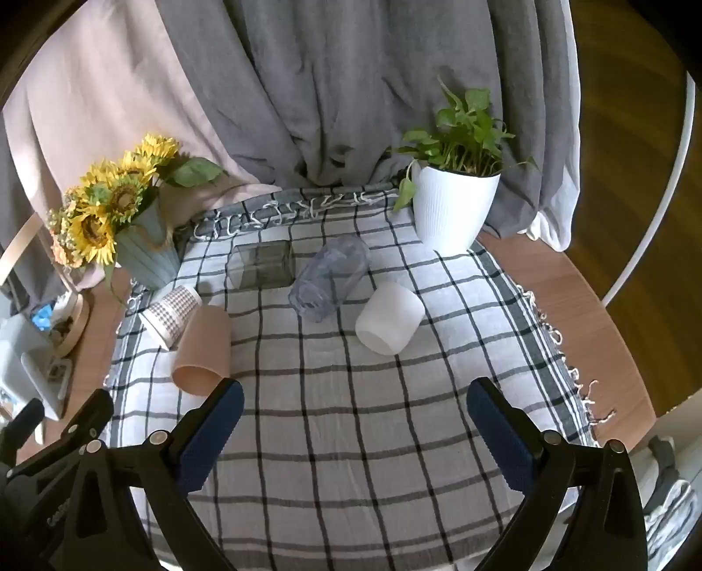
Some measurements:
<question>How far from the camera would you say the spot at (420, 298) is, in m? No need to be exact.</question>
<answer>0.38m or so.</answer>
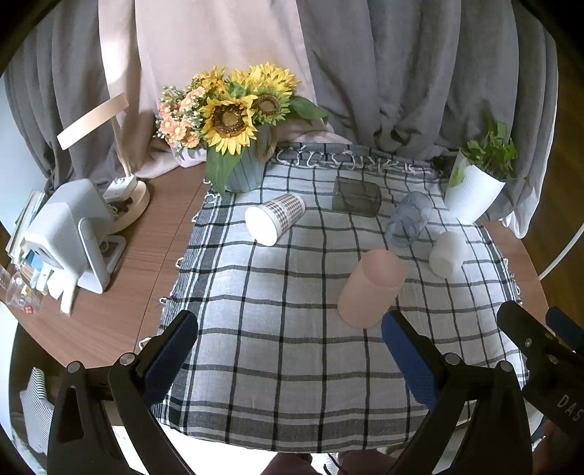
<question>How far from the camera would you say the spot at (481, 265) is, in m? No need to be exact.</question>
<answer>0.35m or so.</answer>
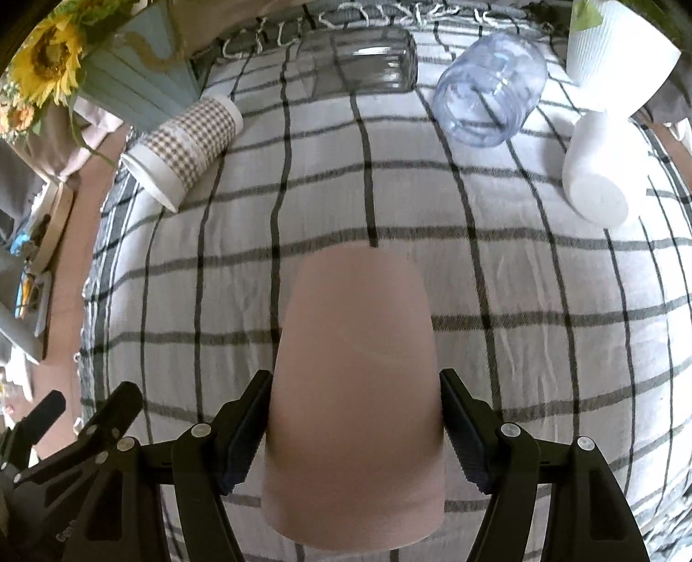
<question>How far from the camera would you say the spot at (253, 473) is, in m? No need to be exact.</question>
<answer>0.13m or so.</answer>
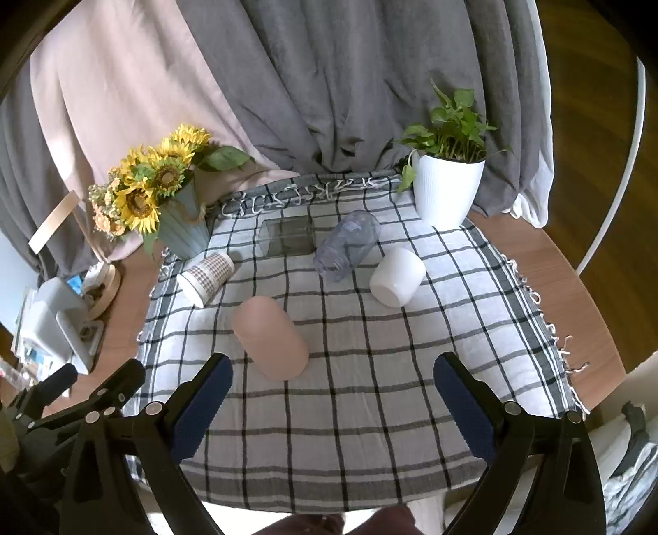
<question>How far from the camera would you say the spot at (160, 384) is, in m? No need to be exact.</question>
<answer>0.32m or so.</answer>
